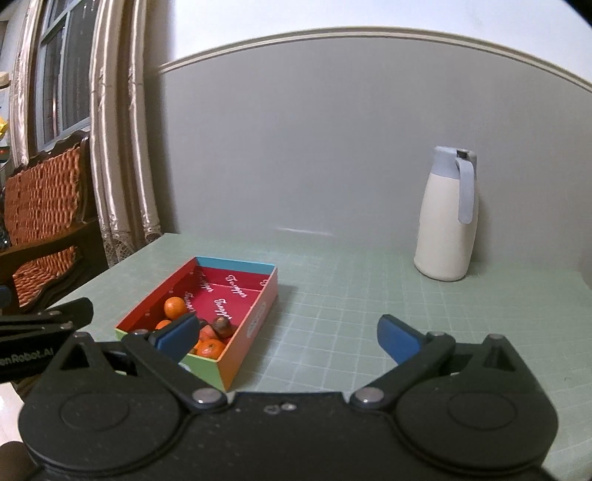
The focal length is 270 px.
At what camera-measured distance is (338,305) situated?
1.538ft

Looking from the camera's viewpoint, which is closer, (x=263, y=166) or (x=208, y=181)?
(x=263, y=166)

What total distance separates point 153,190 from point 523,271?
1143 millimetres

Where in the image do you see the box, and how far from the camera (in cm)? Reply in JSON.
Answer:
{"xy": [255, 318], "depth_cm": 38.8}

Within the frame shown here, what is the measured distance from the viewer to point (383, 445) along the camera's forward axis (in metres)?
0.041

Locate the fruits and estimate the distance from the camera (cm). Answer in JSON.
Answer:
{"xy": [173, 308], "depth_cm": 40.9}

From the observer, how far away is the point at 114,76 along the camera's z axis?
58.8 centimetres

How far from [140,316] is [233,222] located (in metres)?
0.467

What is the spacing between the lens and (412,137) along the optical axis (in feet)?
1.789

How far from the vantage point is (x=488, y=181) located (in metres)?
0.512

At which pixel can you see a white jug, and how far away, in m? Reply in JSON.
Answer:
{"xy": [446, 218], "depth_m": 0.464}

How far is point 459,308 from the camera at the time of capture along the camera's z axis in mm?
429

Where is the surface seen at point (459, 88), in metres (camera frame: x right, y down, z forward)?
(0.387, -0.372, 0.459)

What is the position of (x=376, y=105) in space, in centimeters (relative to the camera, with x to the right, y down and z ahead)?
(19.9, -33.5, 54.6)

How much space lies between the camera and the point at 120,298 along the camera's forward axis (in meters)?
0.477

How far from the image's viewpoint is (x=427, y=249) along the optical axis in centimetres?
51.5

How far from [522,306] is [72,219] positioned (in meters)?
1.341

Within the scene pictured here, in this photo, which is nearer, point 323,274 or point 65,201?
point 323,274

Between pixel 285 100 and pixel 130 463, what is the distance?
0.711 m

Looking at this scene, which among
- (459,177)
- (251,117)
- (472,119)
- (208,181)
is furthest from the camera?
(208,181)
